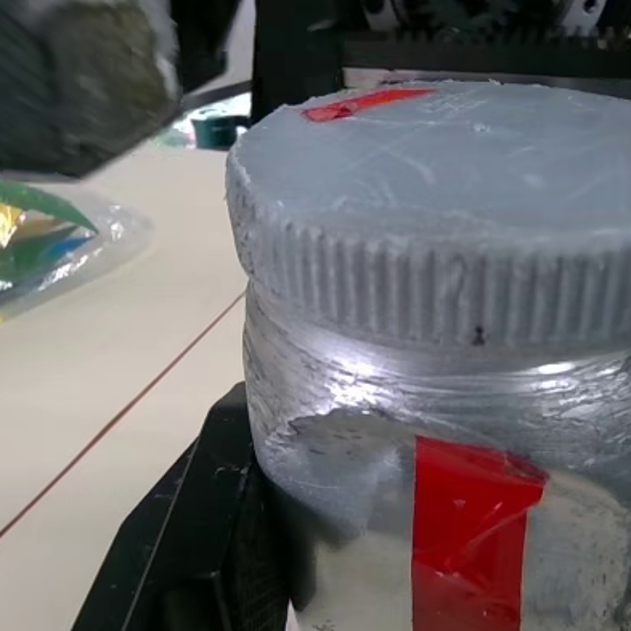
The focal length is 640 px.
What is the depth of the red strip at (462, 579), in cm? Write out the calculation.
Real size ≈ 1.0 cm
Opposite edges: (412, 578), (520, 582)
Size in the image = √((520 - 412)² + (582 - 578)²) = 108 px
Depth = focal length · real size / size in the image = 640 · 1.0 / 108 = 5.9 cm
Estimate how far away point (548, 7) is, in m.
0.094
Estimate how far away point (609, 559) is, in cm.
6.2
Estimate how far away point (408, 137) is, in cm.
6.3
